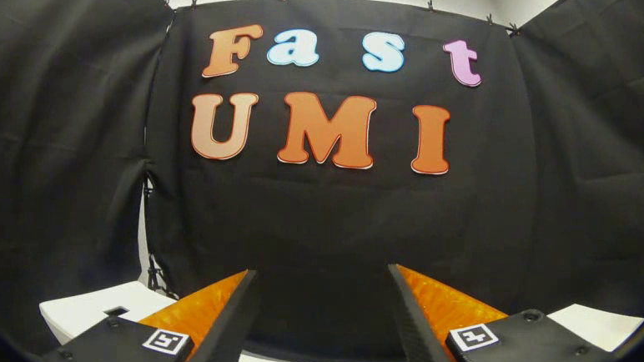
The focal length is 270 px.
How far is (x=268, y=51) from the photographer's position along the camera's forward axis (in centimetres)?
111.3

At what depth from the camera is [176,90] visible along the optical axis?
114.5 centimetres

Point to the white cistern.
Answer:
[96, 309]

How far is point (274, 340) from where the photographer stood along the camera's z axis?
113.4cm

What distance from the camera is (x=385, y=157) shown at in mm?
1080

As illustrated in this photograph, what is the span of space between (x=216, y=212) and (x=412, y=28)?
137.0 centimetres

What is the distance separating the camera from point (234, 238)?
3.658ft

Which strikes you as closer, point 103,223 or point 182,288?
point 103,223

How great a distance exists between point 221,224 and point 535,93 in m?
1.69

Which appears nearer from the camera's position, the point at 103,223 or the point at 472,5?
the point at 103,223

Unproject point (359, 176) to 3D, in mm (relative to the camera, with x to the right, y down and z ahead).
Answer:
(148, -20, 1081)

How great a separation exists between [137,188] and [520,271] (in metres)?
1.91

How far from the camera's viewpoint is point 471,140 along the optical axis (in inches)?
42.59

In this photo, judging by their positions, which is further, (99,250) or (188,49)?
(188,49)

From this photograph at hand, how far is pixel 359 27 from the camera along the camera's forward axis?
1.11 m

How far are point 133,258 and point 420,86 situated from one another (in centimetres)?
166.1

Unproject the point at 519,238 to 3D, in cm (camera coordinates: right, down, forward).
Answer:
(91.6, 33.1, 101.3)

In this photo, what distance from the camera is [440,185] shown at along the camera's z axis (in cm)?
107.5
